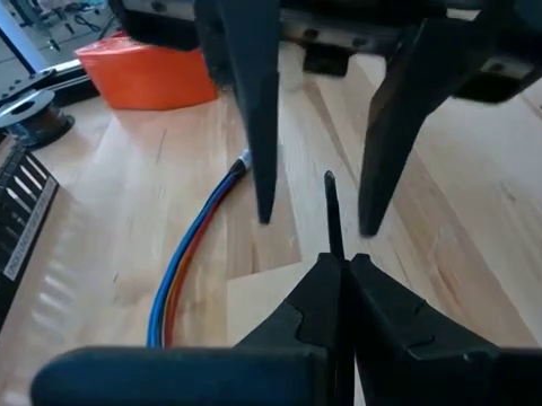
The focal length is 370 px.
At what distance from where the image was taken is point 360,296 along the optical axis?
3.09 inches

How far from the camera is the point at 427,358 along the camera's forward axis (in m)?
0.046

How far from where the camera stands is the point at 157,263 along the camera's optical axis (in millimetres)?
235

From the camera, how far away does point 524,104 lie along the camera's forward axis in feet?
0.777

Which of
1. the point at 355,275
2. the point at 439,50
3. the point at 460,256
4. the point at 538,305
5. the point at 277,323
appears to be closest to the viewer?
the point at 277,323

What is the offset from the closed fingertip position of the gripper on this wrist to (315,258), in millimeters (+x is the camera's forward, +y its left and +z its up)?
(93, -4, -11)

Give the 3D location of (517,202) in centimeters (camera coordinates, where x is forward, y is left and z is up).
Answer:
(18.4, -13.3, 0.0)

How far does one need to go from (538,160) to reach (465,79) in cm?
11.3

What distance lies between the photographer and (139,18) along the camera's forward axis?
0.160 metres

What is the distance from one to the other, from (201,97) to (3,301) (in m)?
0.234

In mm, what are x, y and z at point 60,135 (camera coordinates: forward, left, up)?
(419, 228, 73)

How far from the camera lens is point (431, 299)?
0.163 m

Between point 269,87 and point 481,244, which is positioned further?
point 481,244

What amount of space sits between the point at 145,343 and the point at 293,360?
18.4 cm

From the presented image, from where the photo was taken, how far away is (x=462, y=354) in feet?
0.122

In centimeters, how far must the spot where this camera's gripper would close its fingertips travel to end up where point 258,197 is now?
3.7

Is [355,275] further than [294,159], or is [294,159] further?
[294,159]

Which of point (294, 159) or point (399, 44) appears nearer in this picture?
point (399, 44)

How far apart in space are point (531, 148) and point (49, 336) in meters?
0.305

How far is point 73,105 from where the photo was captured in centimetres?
47.8

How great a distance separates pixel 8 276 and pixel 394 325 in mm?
277

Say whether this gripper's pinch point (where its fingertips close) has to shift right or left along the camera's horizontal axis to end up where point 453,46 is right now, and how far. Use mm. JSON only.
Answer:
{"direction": "right", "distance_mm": 43}

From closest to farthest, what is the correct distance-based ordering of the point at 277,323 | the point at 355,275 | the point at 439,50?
the point at 277,323
the point at 355,275
the point at 439,50

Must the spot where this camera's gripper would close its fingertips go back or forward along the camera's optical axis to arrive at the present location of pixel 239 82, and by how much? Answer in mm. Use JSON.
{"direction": "forward", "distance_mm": 20}

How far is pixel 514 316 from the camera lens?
14.6 centimetres

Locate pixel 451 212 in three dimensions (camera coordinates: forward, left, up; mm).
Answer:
(194, -100, -5)

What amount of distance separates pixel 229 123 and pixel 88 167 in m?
0.137
